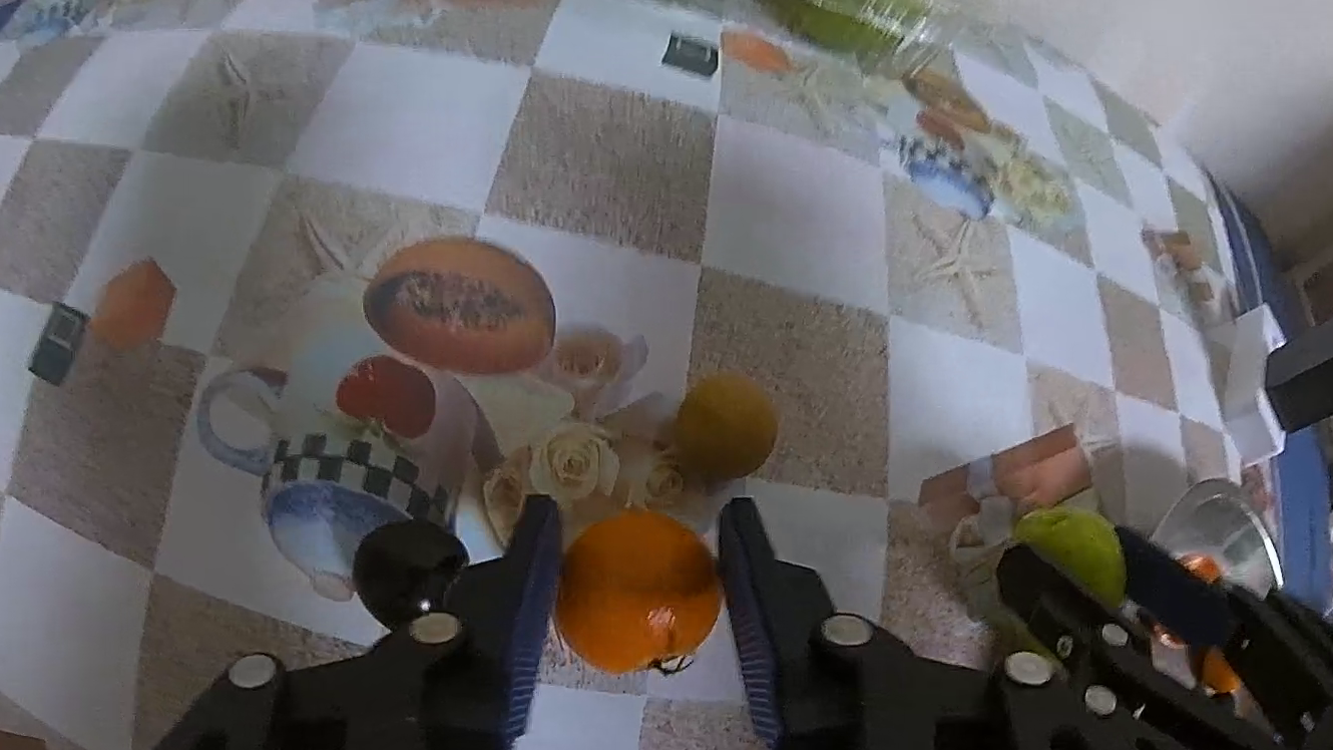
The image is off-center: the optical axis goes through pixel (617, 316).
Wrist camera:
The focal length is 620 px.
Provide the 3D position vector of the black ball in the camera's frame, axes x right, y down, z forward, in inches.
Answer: (-1.9, 1.8, 4.7)
